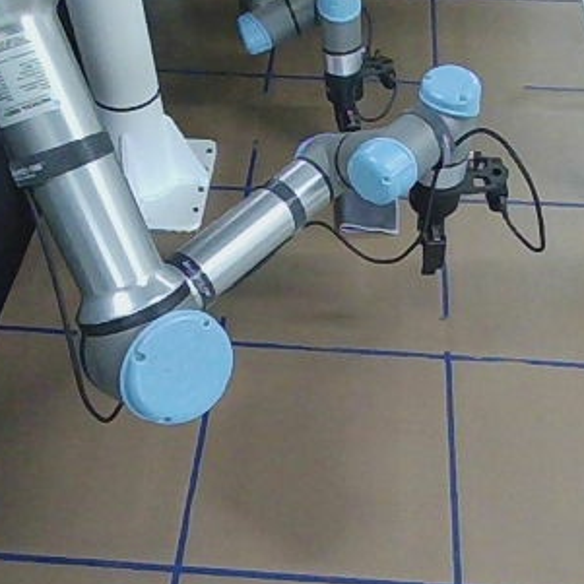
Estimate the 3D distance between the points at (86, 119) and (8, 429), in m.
0.68
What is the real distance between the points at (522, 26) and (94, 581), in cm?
168.5
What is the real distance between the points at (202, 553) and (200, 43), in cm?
131.9
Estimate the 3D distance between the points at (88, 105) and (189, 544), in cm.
64.1
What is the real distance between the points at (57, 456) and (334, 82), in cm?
86.2
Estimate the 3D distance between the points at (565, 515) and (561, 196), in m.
0.71
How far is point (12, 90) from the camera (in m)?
0.59
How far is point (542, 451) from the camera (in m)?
1.13
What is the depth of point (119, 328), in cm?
67.2
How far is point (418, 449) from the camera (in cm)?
113.0
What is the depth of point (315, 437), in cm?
114.8
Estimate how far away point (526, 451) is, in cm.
113.4
